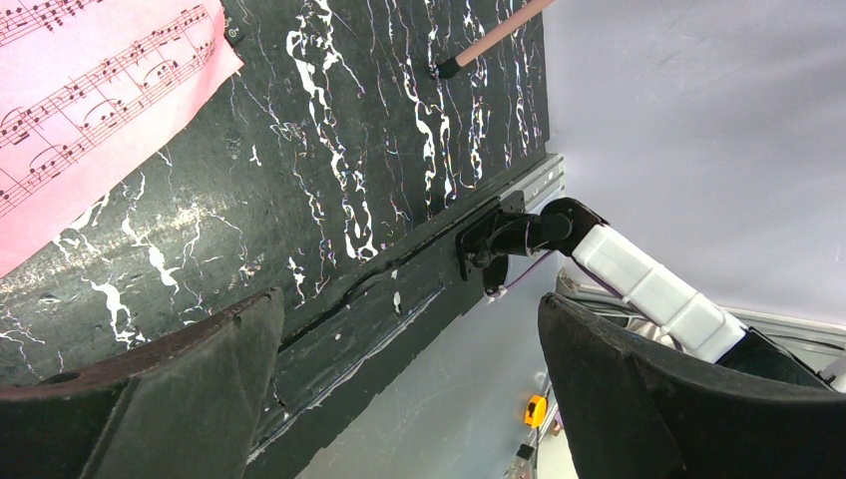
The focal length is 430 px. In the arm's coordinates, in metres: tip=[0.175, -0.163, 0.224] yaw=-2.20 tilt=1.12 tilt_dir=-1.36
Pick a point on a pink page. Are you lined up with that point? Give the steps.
Pink page: at (116, 65)
Going straight down, the gripper lands at: (144, 242)
Offset right in the image ≈ -0.017 m
Offset up in the image ≈ 0.100 m
Image right, in the arm's axes = (cos(yaw), sin(yaw)) = (cos(-2.20), sin(-2.20)) = (-0.589, -0.808)
Image up, in the arm's axes = (-sin(yaw), cos(yaw)) = (0.808, -0.589)
Move = offset right × image right + offset up × image up = -0.017 × (-0.589, -0.808) + 0.100 × (0.808, -0.589) = (0.091, -0.045) m
New position = tip + move = (0.175, -0.163) + (0.091, -0.045) = (0.266, -0.208) m
Length of the move = √(0.091² + (-0.045)²) = 0.102 m
Lined up (within 0.02 m)? 0.102 ≥ 0.02, so no
